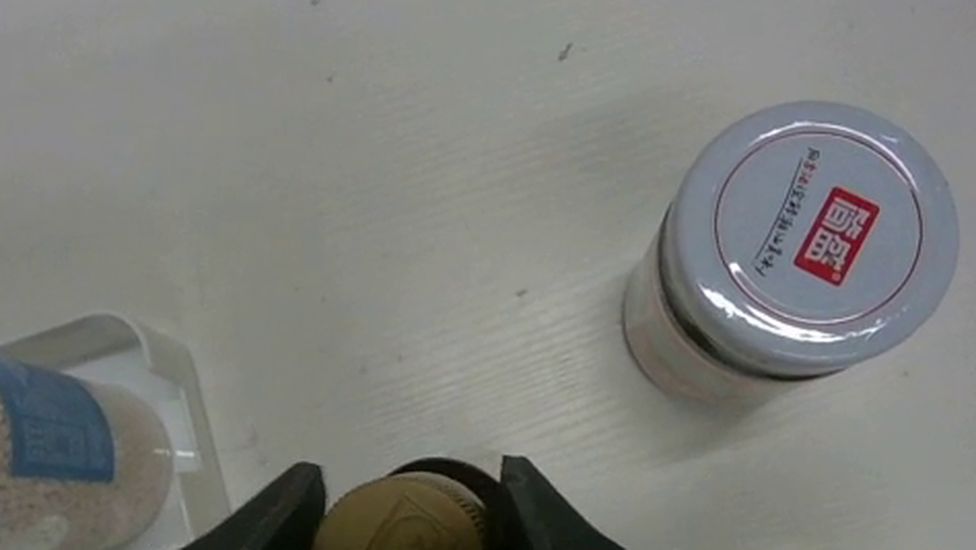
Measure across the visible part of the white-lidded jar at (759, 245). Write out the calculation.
Real span ≈ 5.8 cm
Opposite edges: (675, 200), (915, 328)
Span in the image = √((915 − 675)² + (328 − 200)²) = 272 px
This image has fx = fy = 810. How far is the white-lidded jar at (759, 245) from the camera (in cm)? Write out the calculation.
Distance from the camera = focal length × real span / span in the image = 810 × 5.8 / 272 = 17.3 cm
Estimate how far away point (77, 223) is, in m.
0.300
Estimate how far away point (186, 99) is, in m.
0.303
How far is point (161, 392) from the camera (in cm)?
28.6
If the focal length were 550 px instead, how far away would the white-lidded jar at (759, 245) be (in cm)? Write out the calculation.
Distance from the camera = focal length × real span / span in the image = 550 × 5.8 / 272 = 11.7 cm
